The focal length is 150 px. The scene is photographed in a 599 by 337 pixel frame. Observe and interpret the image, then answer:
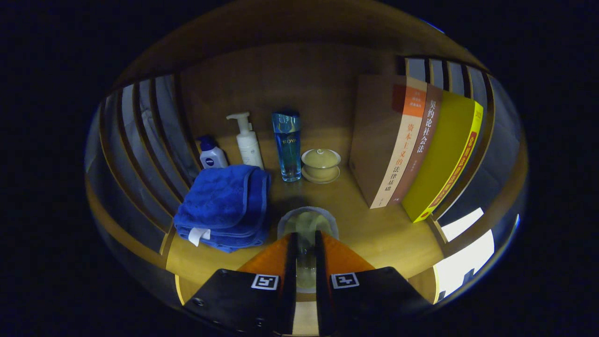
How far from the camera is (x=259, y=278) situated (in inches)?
2.44

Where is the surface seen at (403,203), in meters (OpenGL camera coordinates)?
(0.216, -0.073, -0.279)

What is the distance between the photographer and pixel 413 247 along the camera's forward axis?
196 mm

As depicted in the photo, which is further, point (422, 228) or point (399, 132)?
point (422, 228)

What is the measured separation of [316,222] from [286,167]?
0.212m

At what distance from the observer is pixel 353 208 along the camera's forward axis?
293 mm

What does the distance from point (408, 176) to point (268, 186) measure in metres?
0.254

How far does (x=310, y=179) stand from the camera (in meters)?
0.348

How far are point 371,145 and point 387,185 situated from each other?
0.296 ft

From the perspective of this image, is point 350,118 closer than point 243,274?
No

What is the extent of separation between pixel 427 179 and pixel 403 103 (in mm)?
155

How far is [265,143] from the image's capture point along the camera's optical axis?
0.355 meters

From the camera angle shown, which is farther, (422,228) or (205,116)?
(205,116)

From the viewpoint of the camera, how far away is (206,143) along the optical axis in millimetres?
299

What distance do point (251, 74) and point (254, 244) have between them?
37.5 cm

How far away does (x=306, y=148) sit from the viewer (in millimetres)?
373

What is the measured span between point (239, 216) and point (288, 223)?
0.319 ft

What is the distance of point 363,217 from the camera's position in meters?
0.270

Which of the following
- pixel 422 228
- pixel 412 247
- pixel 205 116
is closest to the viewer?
pixel 412 247

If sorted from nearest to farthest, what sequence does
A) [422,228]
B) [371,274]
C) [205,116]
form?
[371,274]
[422,228]
[205,116]

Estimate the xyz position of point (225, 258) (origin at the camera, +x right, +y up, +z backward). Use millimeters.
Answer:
(-135, -165, -199)

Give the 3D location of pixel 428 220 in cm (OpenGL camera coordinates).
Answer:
(26.1, -11.0, -22.6)

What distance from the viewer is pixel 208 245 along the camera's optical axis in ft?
0.702
